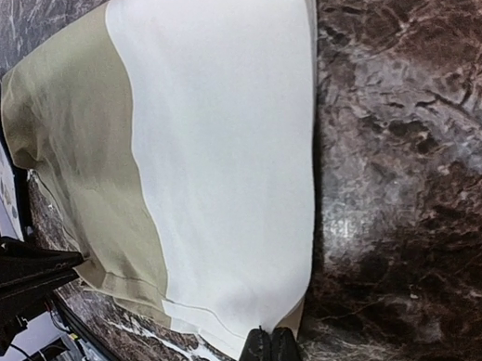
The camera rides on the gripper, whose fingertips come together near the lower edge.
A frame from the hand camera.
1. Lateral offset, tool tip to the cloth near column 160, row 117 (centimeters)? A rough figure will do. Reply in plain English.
To be in line with the cloth near column 160, row 117, the fingertips should slide 4 cm left.
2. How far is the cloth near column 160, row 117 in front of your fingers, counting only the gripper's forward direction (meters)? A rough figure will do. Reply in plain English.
In the pointing direction, the distance still to close between the jaws and the cloth near column 160, row 117 is 0.05 m.
